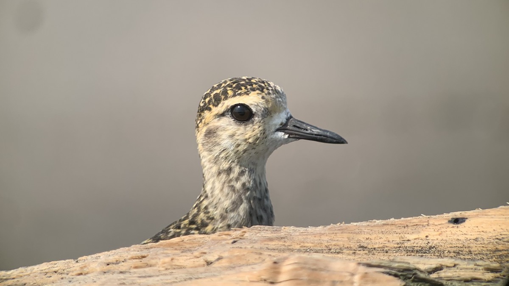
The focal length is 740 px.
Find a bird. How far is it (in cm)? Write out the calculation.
Position in the image: (239, 154)
Edges: (202, 232), (272, 83)
Size in pixels = sqrt((272 - 202)**2 + (232 - 83)**2) = 165 px
Actual size ~ 6.0 cm
Depth = focal length * actual size / size in pixels = 740 * 6.0 / 165 = 26.9 cm
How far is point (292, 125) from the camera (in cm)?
27.0
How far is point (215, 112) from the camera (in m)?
0.267
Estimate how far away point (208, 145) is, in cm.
27.3
